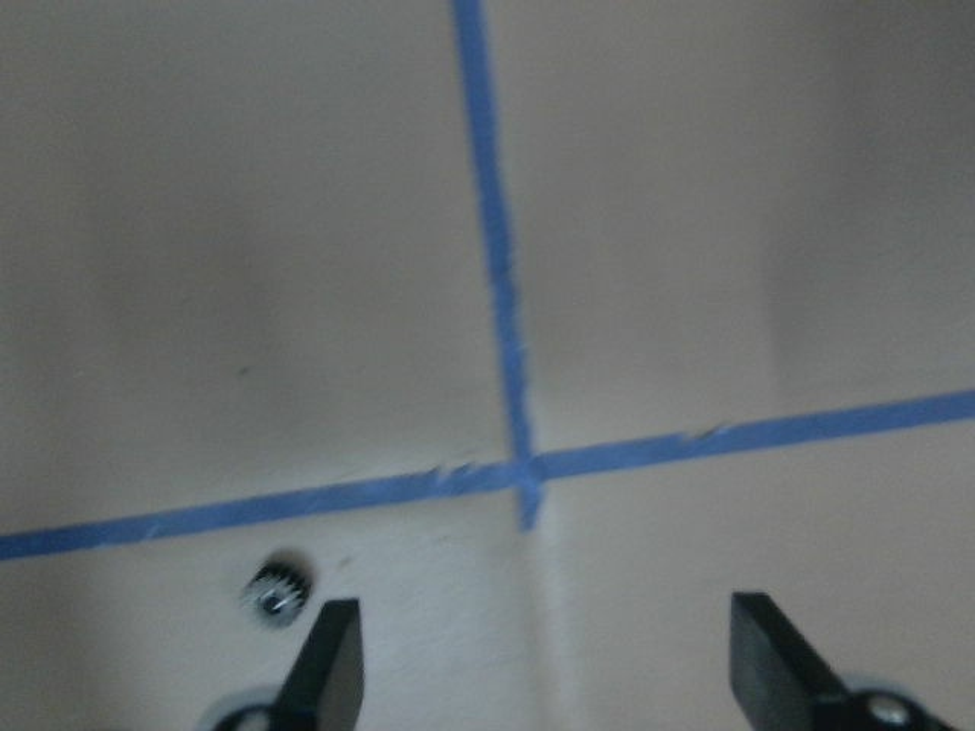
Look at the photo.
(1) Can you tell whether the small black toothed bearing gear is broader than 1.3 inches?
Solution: no
